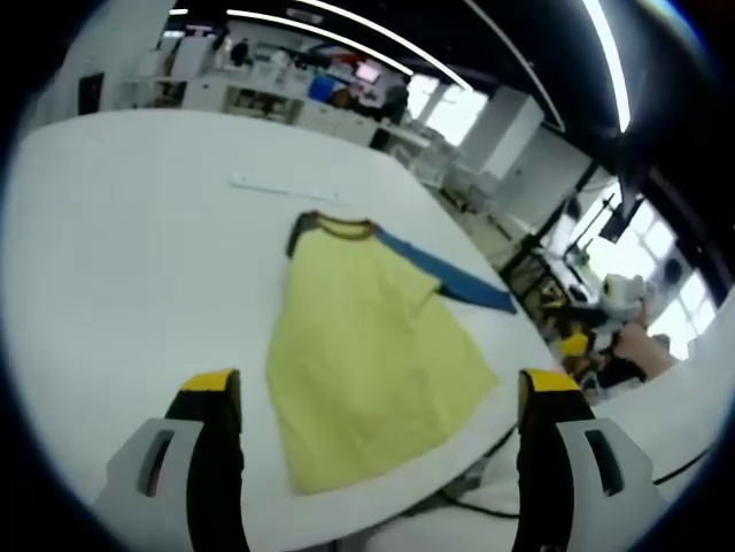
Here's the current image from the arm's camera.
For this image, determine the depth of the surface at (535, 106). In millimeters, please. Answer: 2864
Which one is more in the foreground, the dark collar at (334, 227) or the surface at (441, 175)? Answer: dark collar at (334, 227)
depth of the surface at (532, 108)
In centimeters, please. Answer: 288.6
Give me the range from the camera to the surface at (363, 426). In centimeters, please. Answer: 22.0
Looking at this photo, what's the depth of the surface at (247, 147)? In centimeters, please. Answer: 55.1
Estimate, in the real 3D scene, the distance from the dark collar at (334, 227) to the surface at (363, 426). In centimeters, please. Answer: 35.4
